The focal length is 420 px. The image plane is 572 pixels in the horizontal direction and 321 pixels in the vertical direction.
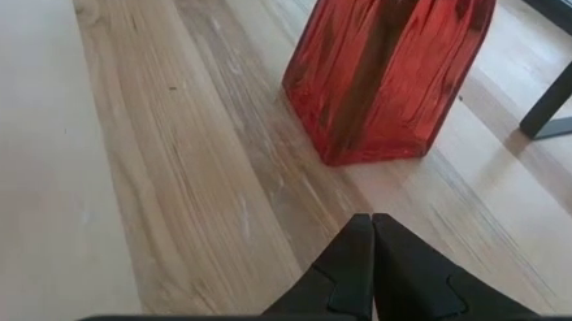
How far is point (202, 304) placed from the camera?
11.0 centimetres

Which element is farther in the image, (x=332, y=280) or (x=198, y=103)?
(x=198, y=103)

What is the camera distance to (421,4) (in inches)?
4.89

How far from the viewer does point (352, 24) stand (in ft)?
0.442

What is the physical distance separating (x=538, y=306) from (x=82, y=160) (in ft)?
0.510

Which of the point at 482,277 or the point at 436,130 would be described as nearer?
the point at 482,277

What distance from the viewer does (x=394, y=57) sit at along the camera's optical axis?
132 millimetres

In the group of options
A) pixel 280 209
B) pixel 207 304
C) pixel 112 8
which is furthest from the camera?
pixel 112 8

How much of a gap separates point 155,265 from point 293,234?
0.041 meters

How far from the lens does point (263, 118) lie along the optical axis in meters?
0.166

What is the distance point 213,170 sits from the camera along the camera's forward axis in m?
0.142

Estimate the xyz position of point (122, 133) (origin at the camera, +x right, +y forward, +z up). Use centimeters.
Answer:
(-5.3, 14.4, 0.9)

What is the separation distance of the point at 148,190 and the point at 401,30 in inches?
3.57

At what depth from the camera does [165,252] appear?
0.386 ft

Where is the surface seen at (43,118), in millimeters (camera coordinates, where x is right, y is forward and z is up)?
(-75, 140, 13)

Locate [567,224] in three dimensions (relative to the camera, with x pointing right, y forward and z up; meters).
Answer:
(0.123, 0.170, -0.028)

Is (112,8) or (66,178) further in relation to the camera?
(112,8)

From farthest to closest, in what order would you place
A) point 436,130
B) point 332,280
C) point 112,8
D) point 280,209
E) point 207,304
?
point 112,8, point 436,130, point 280,209, point 207,304, point 332,280

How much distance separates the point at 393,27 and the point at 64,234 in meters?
0.109

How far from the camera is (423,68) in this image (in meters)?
0.138

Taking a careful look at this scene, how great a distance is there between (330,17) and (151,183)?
8.0 cm

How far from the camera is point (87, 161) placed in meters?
0.132
